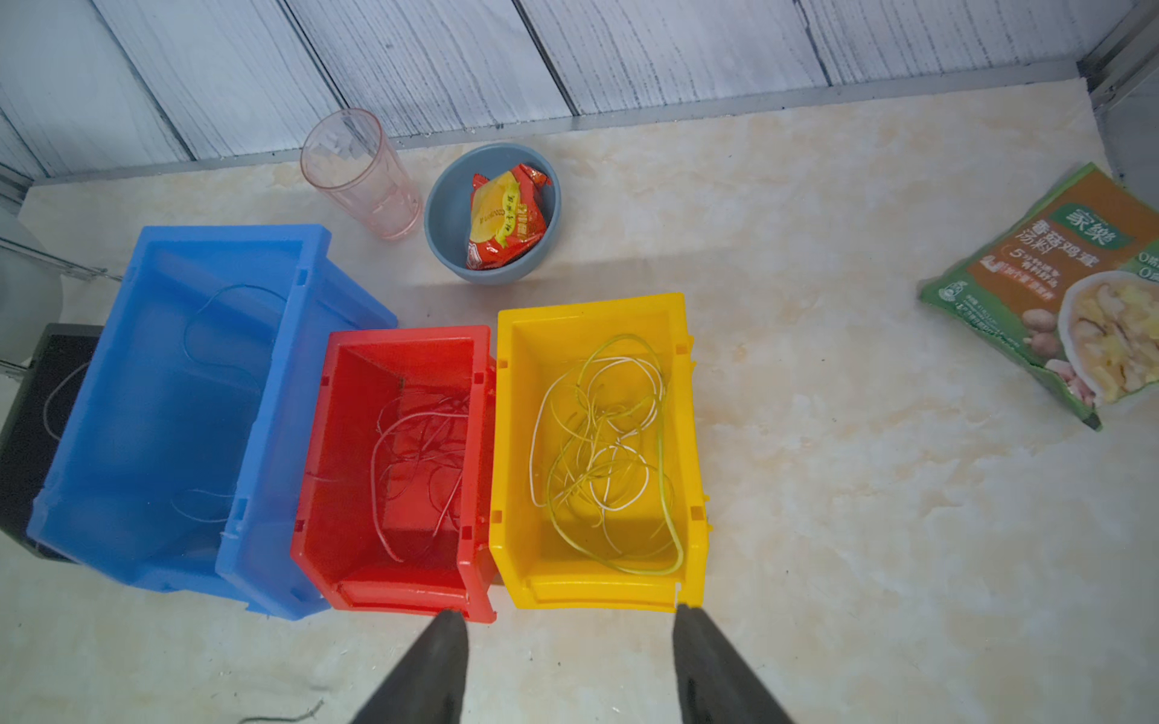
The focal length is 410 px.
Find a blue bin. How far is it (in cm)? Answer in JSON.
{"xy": [166, 501], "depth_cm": 30.6}
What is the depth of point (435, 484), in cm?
32.5
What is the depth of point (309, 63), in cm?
36.3
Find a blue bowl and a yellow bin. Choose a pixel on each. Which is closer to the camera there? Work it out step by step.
Blue bowl: at (492, 159), depth ≈ 35.0 cm
Yellow bin: at (549, 338), depth ≈ 27.7 cm
Compare the depths: 27.7 < 35.0
Closer: yellow bin
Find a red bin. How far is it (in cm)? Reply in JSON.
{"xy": [392, 551], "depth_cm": 31.5}
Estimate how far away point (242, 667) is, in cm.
32.1
